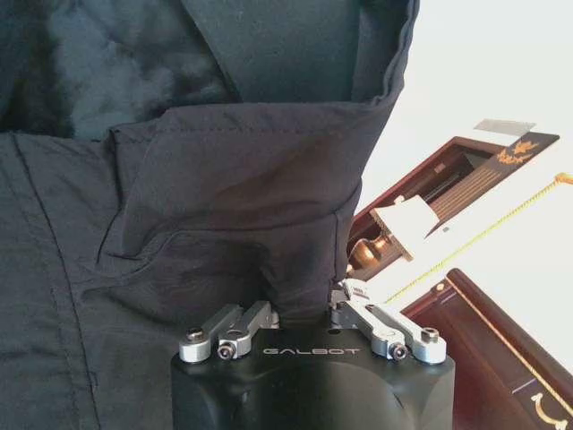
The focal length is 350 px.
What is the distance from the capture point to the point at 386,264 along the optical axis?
260.4 cm

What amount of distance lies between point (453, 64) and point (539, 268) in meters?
2.377

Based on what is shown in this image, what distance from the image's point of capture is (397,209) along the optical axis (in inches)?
91.21

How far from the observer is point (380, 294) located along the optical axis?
93.82 inches

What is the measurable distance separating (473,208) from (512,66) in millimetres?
1206

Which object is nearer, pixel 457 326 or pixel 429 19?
pixel 457 326

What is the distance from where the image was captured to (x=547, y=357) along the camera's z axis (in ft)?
4.260

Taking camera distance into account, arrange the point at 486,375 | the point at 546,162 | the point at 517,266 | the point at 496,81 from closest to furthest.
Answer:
the point at 486,375
the point at 517,266
the point at 546,162
the point at 496,81

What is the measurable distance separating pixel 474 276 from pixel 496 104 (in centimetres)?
213.9

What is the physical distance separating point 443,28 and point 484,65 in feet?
1.653

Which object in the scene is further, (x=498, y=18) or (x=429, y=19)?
(x=429, y=19)

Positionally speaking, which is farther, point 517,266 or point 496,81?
point 496,81

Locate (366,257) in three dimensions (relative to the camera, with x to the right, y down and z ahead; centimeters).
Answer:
(58.1, 27.5, 240.7)

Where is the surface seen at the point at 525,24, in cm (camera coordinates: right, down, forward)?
(157.2, -124.8, 224.2)

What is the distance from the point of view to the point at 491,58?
2801mm

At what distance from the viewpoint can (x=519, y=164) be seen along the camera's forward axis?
2379mm

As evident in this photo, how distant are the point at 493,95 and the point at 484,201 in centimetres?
141.4

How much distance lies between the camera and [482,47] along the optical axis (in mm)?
2796

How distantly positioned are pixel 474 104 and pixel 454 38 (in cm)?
69.3

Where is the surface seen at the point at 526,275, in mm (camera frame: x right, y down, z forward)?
(1201, 284, 1700)

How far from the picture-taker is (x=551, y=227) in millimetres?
1814

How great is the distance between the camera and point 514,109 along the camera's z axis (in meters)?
3.013

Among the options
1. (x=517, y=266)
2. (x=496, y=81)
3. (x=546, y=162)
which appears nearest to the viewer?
(x=517, y=266)
